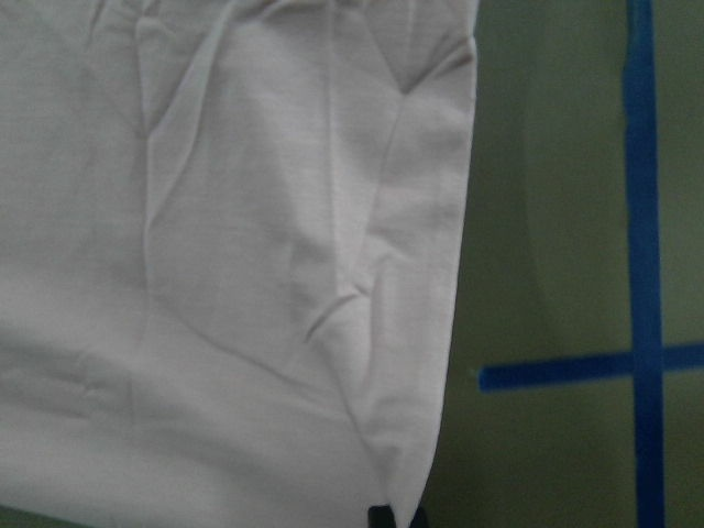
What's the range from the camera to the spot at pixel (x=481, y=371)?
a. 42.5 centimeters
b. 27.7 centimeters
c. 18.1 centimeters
c. 18.1 centimeters
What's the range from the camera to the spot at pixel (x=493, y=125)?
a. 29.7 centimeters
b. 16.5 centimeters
b. 16.5 centimeters
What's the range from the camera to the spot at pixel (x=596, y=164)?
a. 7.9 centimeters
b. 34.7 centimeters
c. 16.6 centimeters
c. 16.6 centimeters
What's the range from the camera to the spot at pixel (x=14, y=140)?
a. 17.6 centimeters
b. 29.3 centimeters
a. 17.6 centimeters
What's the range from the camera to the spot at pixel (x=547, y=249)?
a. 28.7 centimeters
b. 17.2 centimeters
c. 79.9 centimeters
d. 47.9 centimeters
b. 17.2 centimeters
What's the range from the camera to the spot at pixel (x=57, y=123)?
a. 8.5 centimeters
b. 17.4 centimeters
b. 17.4 centimeters
